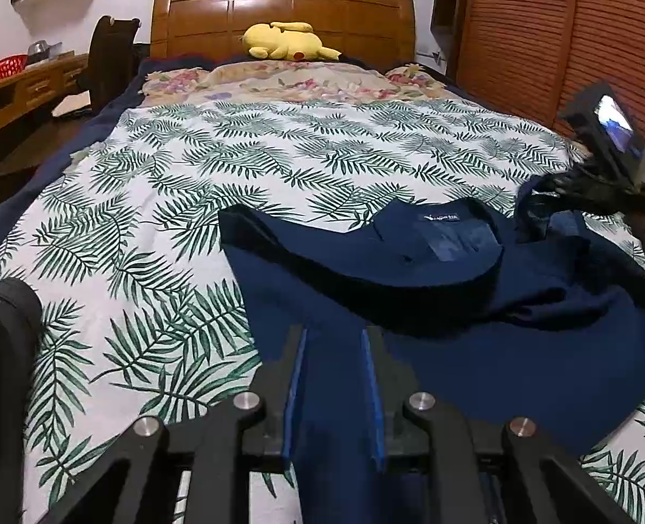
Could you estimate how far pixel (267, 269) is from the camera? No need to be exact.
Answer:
Roughly 27 centimetres from the viewpoint.
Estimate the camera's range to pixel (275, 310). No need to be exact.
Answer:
Its depth is about 24 centimetres.
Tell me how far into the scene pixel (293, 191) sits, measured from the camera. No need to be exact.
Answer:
Approximately 45 centimetres.
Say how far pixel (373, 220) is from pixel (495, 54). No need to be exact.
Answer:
About 137 centimetres, straight-line.
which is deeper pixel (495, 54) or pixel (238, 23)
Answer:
pixel (238, 23)
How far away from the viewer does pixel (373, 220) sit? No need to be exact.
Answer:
38 centimetres or so.
